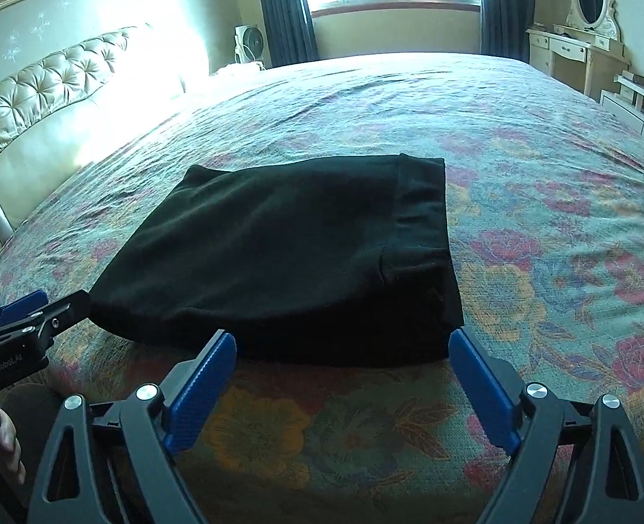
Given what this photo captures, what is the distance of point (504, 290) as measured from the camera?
182mm

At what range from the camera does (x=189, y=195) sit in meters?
0.318

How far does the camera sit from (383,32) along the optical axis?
211.2 centimetres

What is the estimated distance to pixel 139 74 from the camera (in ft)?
3.444

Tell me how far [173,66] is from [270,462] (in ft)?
6.011

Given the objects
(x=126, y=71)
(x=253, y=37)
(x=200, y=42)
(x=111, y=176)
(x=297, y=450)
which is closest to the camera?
(x=297, y=450)

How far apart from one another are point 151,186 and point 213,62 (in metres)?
2.006

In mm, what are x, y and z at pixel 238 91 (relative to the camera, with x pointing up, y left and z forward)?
(611, 312, 907)

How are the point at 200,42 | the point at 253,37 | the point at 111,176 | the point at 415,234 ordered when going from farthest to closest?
the point at 253,37 → the point at 200,42 → the point at 111,176 → the point at 415,234

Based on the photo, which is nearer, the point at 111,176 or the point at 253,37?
the point at 111,176

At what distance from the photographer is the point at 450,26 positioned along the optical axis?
1.876m

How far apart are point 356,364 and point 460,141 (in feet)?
1.102

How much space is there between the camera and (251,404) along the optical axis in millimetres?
169

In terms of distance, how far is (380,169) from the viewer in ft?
0.839

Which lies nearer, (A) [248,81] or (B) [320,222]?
(B) [320,222]

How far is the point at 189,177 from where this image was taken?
14.17 inches

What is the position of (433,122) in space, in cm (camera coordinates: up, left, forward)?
(22.5, -17.7, 41.2)

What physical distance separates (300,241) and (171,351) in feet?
0.453

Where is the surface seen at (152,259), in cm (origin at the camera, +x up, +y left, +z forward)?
(0.1, 16.1, 24.6)

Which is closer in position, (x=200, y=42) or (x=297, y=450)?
(x=297, y=450)

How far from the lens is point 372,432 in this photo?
144mm

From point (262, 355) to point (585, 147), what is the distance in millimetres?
568

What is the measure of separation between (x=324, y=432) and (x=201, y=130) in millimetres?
672
